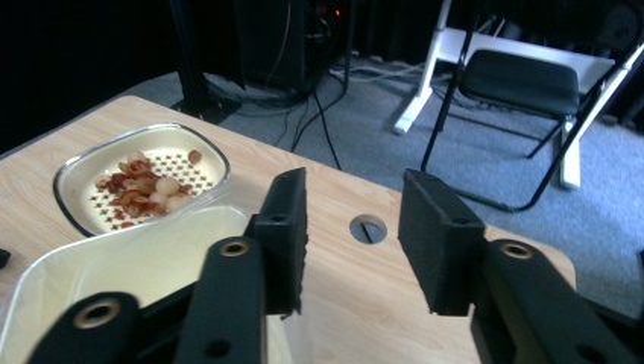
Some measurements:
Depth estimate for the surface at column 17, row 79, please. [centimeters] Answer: 126.1
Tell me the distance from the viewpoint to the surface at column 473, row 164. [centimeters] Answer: 147.3
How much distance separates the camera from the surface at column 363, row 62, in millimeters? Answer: 2169
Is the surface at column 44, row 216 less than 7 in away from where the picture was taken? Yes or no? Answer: No
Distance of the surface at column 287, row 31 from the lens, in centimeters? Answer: 149.0
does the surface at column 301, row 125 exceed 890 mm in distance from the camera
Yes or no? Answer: Yes
